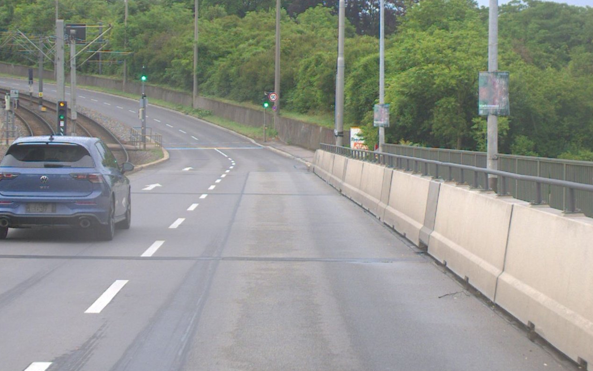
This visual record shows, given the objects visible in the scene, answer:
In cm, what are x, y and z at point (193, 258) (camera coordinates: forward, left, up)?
(1988, 127, -89)

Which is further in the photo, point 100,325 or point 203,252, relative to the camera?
point 203,252

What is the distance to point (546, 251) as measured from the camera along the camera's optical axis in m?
13.1

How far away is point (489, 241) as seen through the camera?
16.3m

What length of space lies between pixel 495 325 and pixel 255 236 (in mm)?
11457

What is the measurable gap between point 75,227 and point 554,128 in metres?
52.2

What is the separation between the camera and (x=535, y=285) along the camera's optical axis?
13.3 meters

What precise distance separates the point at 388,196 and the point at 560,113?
39.1 metres

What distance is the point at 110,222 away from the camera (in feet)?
69.5

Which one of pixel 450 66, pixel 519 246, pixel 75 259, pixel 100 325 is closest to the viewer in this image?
pixel 100 325

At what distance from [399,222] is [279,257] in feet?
24.5

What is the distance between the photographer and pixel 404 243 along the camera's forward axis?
75.4 feet

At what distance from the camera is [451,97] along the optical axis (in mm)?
68980

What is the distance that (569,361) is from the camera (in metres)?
11.4

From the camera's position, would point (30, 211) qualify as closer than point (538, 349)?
No

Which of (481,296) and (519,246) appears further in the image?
(481,296)

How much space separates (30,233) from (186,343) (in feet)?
31.7

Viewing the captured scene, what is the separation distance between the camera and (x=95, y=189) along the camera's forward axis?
2126 cm

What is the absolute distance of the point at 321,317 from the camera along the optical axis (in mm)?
13748

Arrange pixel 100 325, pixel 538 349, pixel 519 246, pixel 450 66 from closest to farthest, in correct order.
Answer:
pixel 538 349 → pixel 100 325 → pixel 519 246 → pixel 450 66

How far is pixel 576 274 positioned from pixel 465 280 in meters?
6.07

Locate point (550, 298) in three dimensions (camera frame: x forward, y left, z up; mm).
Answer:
(12603, -1978, -869)

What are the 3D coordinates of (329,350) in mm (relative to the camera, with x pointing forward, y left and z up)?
(11770, -241, -1190)
